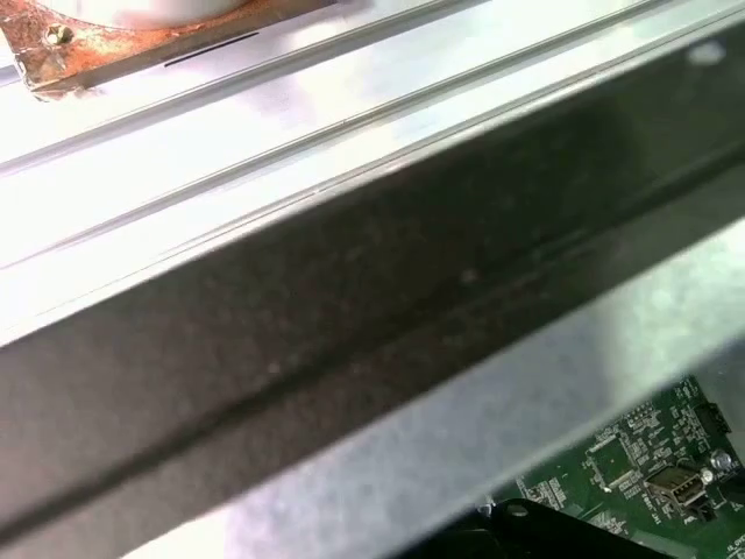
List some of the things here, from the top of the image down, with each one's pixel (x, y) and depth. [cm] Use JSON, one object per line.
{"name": "copper metal plate", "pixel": [96, 55], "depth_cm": 18.8}
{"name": "green circuit board", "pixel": [603, 481], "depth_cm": 17.9}

